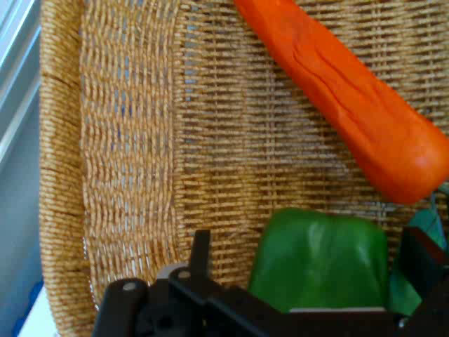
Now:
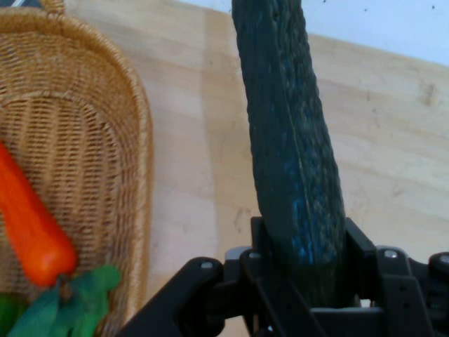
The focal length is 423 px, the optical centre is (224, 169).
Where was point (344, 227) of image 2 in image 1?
out of view
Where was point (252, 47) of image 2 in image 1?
out of view
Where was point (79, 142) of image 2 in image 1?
out of view
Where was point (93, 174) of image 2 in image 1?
[433, 19]
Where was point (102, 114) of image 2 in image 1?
out of view
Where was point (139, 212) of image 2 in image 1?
out of view
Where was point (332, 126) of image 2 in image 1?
out of view
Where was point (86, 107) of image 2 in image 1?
out of view
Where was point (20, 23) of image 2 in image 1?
out of view
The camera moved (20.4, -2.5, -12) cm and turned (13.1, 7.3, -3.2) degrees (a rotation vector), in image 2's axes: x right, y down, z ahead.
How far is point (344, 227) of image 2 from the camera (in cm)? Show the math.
Same point in image 1: out of view, so can't triangulate
Estimated depth ≈ 15.6 cm
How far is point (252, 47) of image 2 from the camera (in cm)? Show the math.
Same point in image 1: out of view, so can't triangulate
Estimated depth ≈ 16.8 cm
